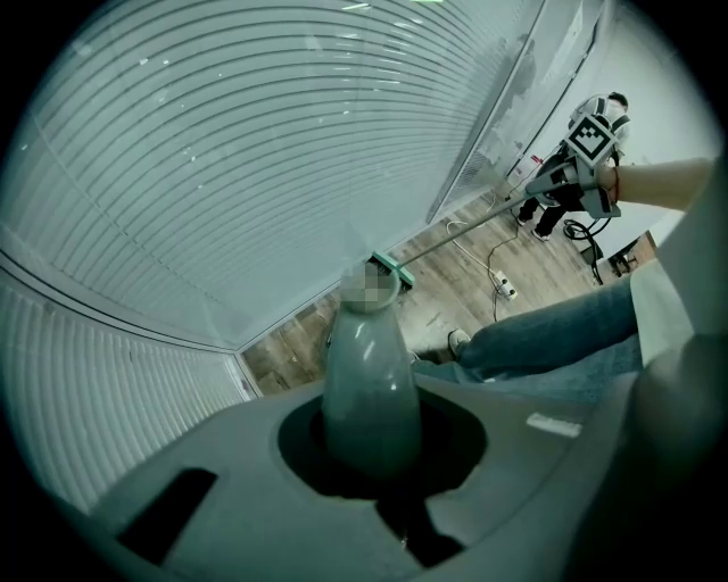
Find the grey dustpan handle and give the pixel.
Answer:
(560, 180)

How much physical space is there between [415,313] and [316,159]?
28.48 inches

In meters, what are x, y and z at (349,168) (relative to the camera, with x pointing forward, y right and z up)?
(0.361, -0.041, 0.290)

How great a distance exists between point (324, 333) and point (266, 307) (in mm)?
265

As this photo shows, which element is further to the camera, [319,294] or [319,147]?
[319,294]

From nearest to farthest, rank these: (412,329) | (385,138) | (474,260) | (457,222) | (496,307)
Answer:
(385,138)
(412,329)
(496,307)
(474,260)
(457,222)

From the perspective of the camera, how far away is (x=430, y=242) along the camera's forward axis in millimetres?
1001

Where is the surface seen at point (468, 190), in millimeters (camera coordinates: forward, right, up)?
(1065, 754, 739)

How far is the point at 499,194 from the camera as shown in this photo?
1454 mm

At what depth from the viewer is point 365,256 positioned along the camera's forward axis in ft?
2.768

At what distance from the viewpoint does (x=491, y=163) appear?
2.993 feet

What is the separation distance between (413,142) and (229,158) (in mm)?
470

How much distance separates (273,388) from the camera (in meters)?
0.601

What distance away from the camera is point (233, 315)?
467mm

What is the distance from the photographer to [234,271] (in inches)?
14.01

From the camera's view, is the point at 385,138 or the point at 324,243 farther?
the point at 324,243

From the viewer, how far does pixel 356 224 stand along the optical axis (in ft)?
1.878

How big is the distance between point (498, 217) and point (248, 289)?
186.0 centimetres
